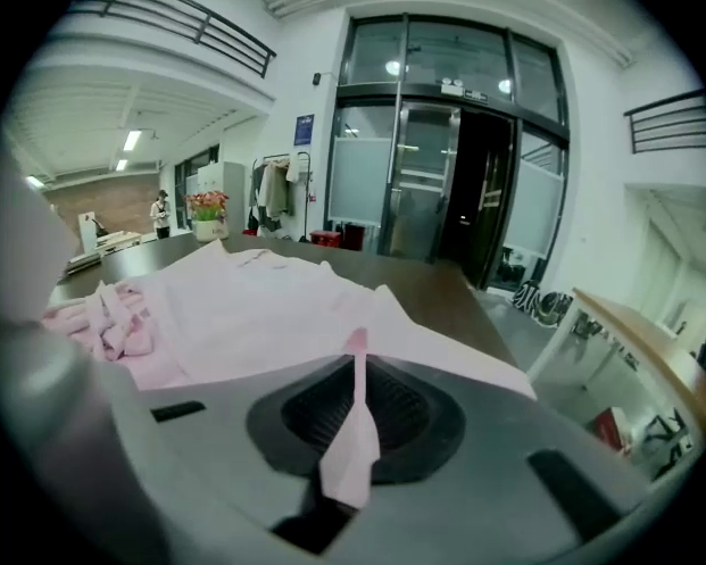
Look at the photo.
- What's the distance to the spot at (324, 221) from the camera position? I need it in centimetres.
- 257.7 centimetres
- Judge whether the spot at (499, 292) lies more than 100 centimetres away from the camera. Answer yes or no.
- Yes
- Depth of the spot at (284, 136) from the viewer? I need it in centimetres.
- 195.5 centimetres
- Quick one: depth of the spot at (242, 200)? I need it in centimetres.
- 260.6 centimetres
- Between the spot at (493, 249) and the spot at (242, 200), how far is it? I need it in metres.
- 4.104 metres
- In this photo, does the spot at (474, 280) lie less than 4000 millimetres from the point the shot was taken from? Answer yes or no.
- Yes
